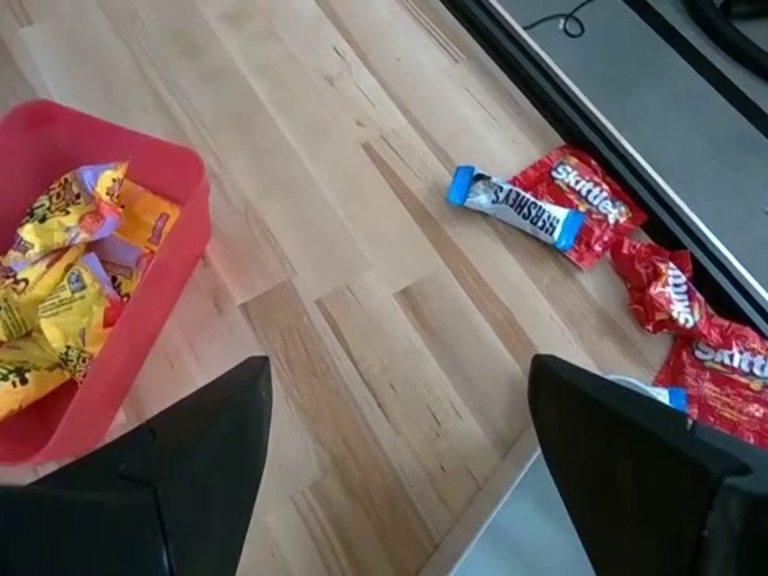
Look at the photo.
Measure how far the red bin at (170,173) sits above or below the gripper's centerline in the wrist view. up: 0.010 m
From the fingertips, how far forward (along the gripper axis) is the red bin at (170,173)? approximately 0.228 m
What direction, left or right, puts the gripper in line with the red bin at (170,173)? left
